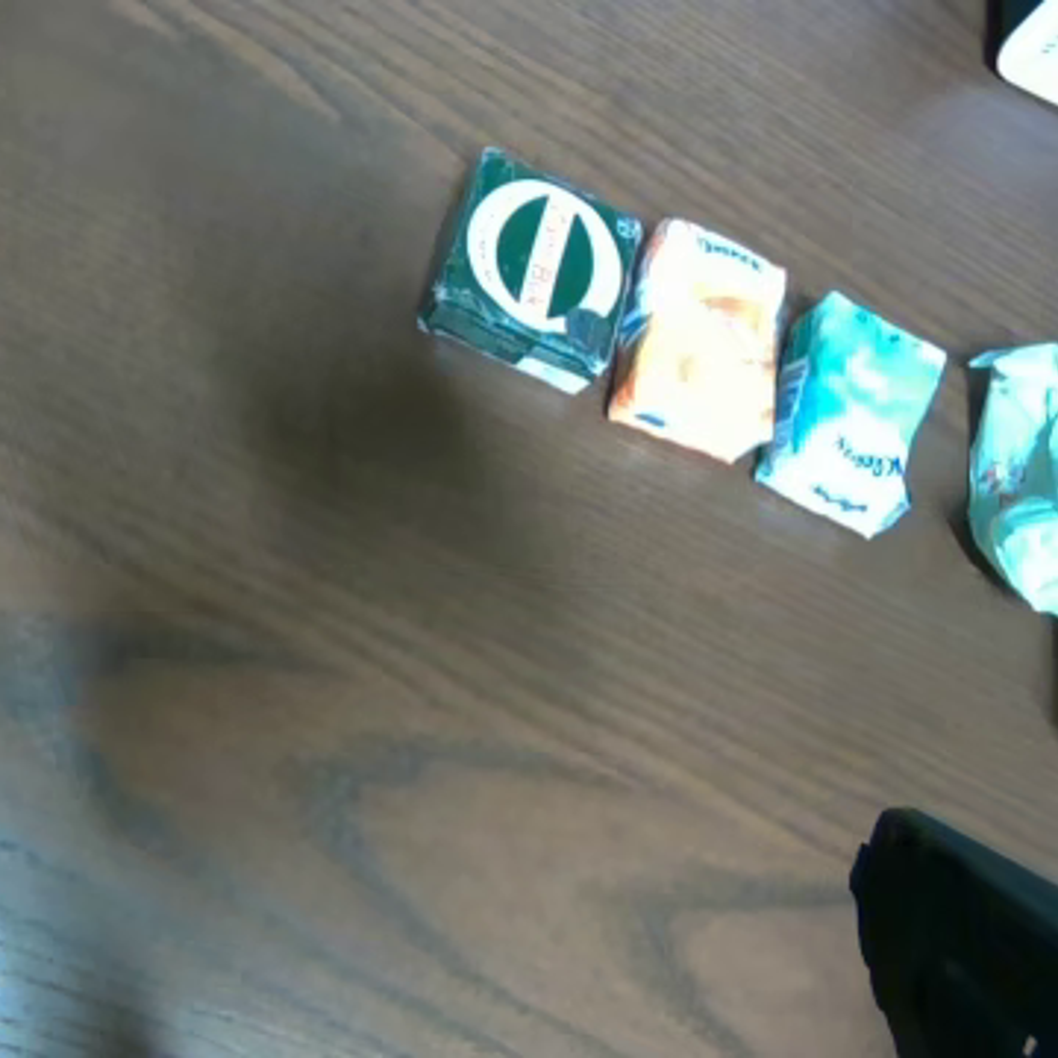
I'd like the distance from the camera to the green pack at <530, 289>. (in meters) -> 0.308 meters
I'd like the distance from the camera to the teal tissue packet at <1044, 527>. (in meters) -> 0.332 meters
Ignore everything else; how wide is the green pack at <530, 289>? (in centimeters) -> 6.3 centimeters
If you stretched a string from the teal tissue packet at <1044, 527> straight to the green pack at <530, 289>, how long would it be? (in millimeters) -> 201 millimeters
